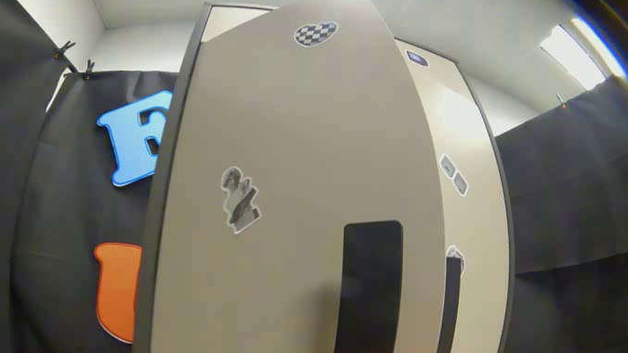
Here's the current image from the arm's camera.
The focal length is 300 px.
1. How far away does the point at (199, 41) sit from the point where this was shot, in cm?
38.4
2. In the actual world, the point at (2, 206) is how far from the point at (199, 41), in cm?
68.2
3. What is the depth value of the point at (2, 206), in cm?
44.1
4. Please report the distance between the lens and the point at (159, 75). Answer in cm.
100.0
